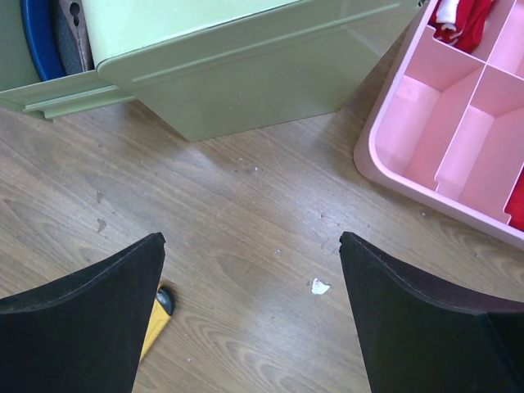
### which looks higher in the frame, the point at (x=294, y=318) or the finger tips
the finger tips

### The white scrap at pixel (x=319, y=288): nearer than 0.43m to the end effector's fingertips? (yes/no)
yes

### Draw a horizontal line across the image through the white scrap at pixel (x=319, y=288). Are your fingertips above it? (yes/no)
yes

